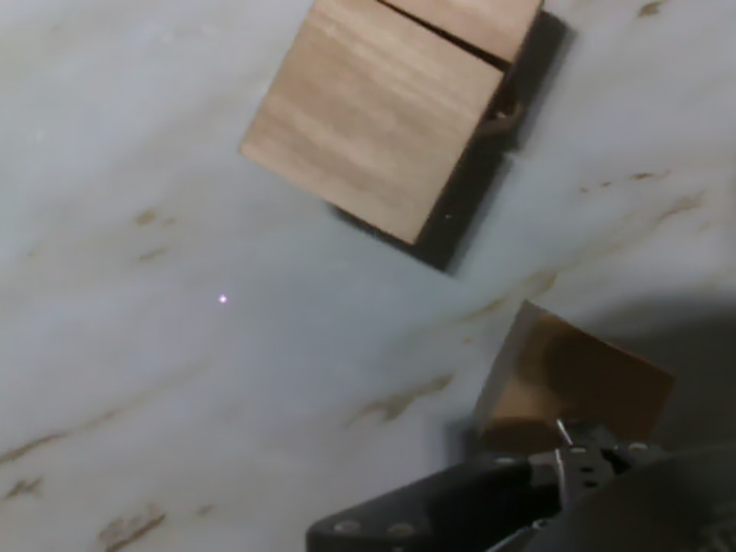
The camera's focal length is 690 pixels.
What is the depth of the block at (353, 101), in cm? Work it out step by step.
Real size ≈ 5.9 cm
Edge pixels: (283, 63), (458, 158)
Size in pixels = √((458 - 283)² + (158 - 63)²) = 199 px
Distance = focal length × real size / size in pixels = 690 × 5.9 / 199 = 20.5 cm
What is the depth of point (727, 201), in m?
0.33
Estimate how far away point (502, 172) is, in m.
0.33
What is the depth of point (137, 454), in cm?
32.9
